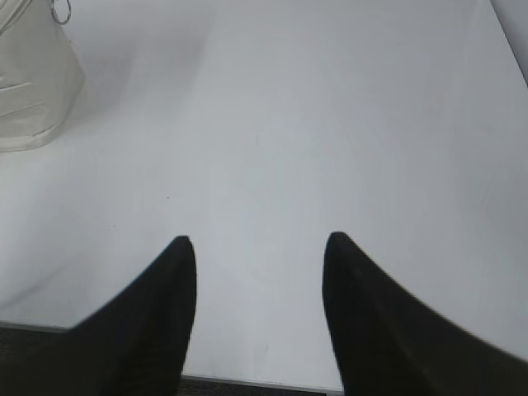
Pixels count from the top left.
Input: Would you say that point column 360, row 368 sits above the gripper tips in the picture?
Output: no
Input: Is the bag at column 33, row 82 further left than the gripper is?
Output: yes
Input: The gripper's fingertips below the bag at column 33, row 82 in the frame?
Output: yes
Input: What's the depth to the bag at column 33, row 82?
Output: 36.5 centimeters
